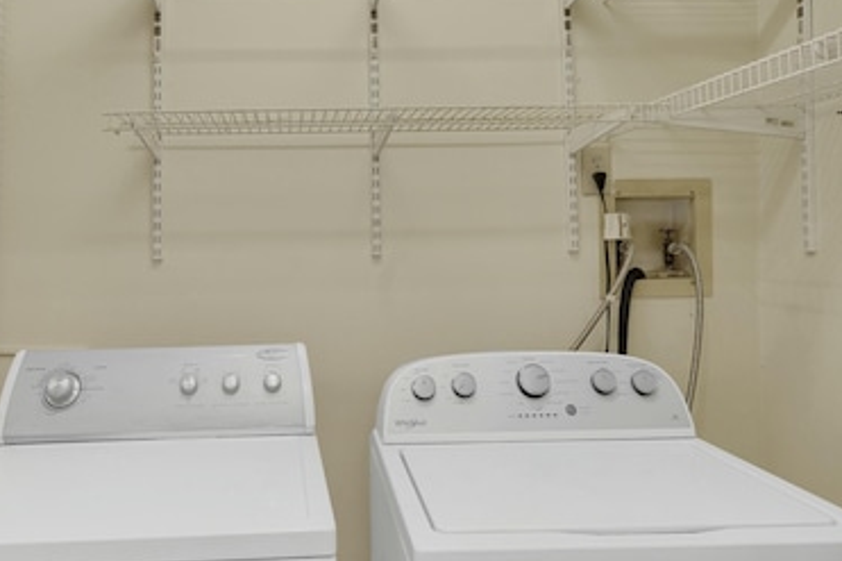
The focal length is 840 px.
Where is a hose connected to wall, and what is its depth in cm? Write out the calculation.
Pixel: (695, 314)
Edge pixels: (684, 244), (691, 407)
Size in pixels = sqrt((691 - 684)^2 + (407 - 244)^2) = 163 px
Physical size ≈ 37.8 cm
Depth = focal length * physical size / size in pixels = 840 * 37.8 / 163 = 194.8 cm
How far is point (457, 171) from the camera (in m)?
1.992
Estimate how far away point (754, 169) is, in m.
2.019
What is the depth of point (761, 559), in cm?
115.0
